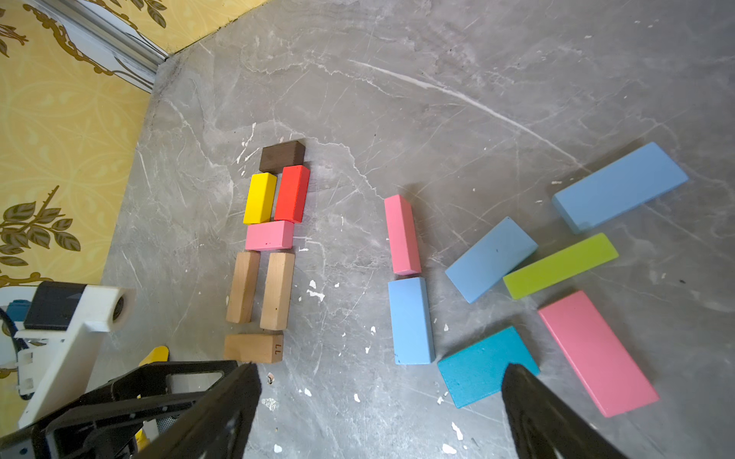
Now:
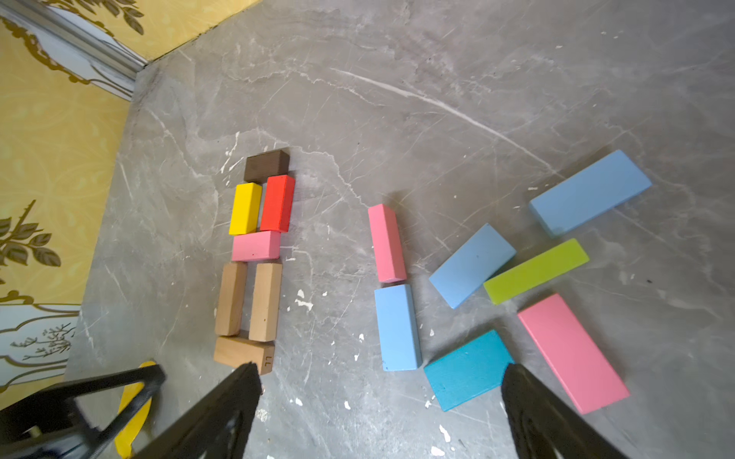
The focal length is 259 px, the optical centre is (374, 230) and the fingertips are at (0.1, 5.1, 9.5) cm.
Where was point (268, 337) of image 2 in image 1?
[279, 326]
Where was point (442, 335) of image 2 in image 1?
[457, 330]
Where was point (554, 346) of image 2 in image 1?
[577, 345]
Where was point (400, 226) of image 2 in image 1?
[416, 219]
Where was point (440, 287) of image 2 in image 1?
[457, 281]
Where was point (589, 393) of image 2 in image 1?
[614, 396]
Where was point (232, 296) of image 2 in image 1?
[244, 285]
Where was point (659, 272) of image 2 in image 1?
[694, 272]
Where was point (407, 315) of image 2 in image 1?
[421, 309]
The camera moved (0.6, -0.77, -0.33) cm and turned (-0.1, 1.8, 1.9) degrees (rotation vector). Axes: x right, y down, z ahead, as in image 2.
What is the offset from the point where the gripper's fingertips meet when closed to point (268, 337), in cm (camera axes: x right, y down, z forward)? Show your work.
Match in image 1: (279, 326)
Lens distortion: small
With the camera's turn undone = (279, 326) rotated by (0.1, -1.8, -1.9) degrees = (273, 330)
Disparity in y = 330 − 337 = -7 px, too small to triangulate
Depth by eye ≈ 26.5 cm
Right of the camera ≈ -11.0 cm
Down from the camera ≈ 10.2 cm
Offset = (right, down, depth) − fingertips = (-11.0, 10.2, 26.5) − (0.1, 5.1, 9.5) = (-11.1, 5.1, 17.0) cm
Would closing now pinch that exact spot? no
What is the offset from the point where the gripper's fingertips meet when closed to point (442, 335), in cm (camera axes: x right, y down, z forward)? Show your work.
Match in image 1: (457, 330)
Lens distortion: small
With the camera's turn undone = (457, 330) rotated by (0.1, -1.8, -1.9) degrees = (451, 326)
Disparity in x = 451 − 442 = 9 px, too small to triangulate
Depth by eye ≈ 20.9 cm
Right of the camera ≈ 5.4 cm
Down from the camera ≈ 7.9 cm
Offset = (right, down, depth) − fingertips = (5.4, 7.9, 20.9) − (0.1, 5.1, 9.5) = (5.3, 2.8, 11.4) cm
Would closing now pinch that exact spot? no
